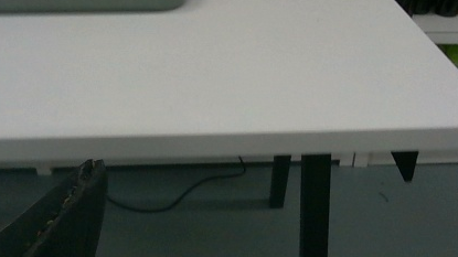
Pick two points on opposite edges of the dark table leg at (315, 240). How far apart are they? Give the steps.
Actual span: about 3.7 cm
Endpoints: (300, 240), (327, 241)
Span in the image = sqrt((327 - 300)^2 + (241 - 240)^2) = 27 px
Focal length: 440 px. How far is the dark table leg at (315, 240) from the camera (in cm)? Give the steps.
Depth = focal length * actual span / span in the image = 440 * 3.7 / 27 = 60.3 cm
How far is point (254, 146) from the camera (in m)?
0.305
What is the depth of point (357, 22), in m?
0.456
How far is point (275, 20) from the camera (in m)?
0.460
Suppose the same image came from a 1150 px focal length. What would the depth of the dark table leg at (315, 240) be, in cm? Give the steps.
Depth = focal length * actual span / span in the image = 1150 * 3.7 / 27 = 157.6 cm
